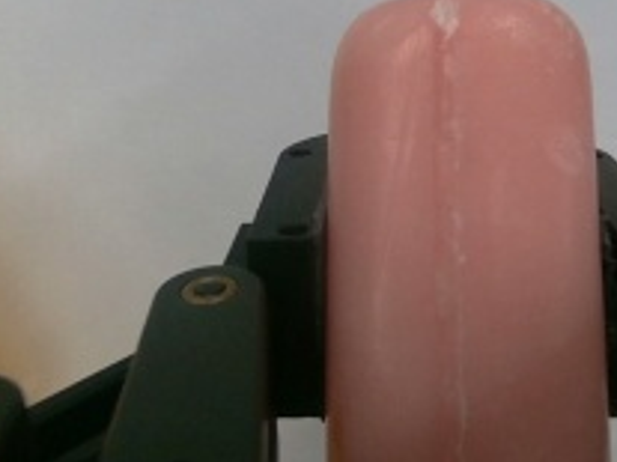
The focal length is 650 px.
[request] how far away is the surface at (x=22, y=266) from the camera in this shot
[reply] 19.2 cm.
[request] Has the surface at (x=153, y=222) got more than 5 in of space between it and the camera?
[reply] Yes.
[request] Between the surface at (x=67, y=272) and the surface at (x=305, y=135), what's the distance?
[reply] 7.7 cm.
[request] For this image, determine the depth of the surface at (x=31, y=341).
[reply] 18.7 cm.
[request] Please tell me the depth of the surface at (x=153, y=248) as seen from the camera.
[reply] 19.0 cm.
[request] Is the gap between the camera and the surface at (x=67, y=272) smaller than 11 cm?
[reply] No.
